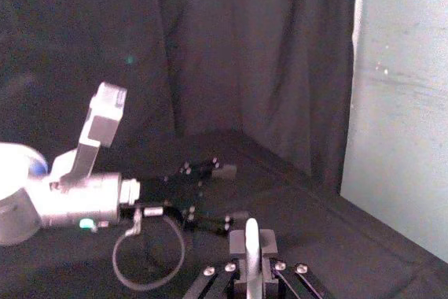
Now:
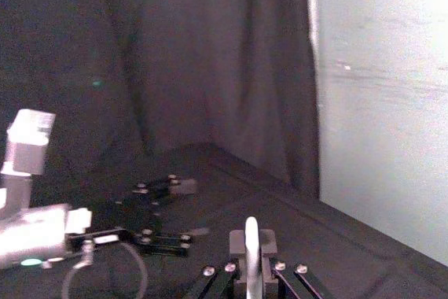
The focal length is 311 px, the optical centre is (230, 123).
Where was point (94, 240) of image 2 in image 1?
[143, 211]
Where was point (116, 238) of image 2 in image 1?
[162, 211]
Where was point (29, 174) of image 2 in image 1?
[99, 144]
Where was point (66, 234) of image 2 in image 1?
[119, 203]
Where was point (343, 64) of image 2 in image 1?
[381, 67]
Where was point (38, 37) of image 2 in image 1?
[90, 13]
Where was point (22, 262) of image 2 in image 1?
[79, 223]
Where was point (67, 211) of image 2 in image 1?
[121, 180]
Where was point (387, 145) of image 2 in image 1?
[416, 154]
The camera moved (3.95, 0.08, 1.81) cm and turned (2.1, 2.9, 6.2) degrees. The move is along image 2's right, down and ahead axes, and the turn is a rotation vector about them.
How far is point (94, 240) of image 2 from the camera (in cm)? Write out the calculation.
Same point in image 1: (143, 211)
Lens distortion: small
Without the rotation = (143, 211) rotated by (-2.1, -2.9, -6.2) degrees = (136, 235)
Disparity in x = 136 − 94 = 42 px
Pixels from centre = 136 − 230 = -94 px
Depth = (focal length × move right − pixels from centre × move ahead) ÷ disparity = (311 × 3.95 − (-94) × 1.81) ÷ 42 = (1228.45 − (-170.14)) ÷ 42 = 1398.59 ÷ 42 = 33.3 cm
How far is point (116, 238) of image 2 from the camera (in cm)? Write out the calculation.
Same point in image 1: (162, 211)
Lens distortion: small
Without the rotation = (162, 211) rotated by (-2.1, -2.9, -6.2) degrees = (155, 232)
Disparity in x = 155 − 116 = 39 px
Pixels from centre = 155 − 230 = -75 px
Depth = (focal length × move right − pixels from centre × move ahead) ÷ disparity = (311 × 3.95 − (-75) × 1.81) ÷ 39 = (1228.45 − (-135.75)) ÷ 39 = 1364.2 ÷ 39 = 35.0 cm
